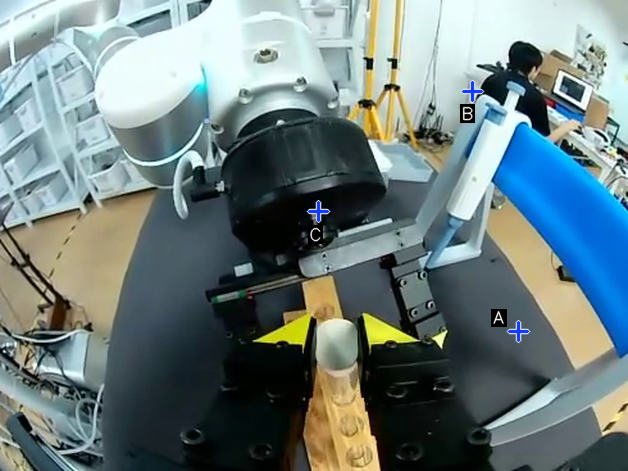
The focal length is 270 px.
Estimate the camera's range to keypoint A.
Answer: 11.7 inches
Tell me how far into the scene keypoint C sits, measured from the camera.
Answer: 4.1 inches
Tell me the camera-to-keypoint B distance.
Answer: 75.4 inches
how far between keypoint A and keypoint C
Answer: 15.2 inches
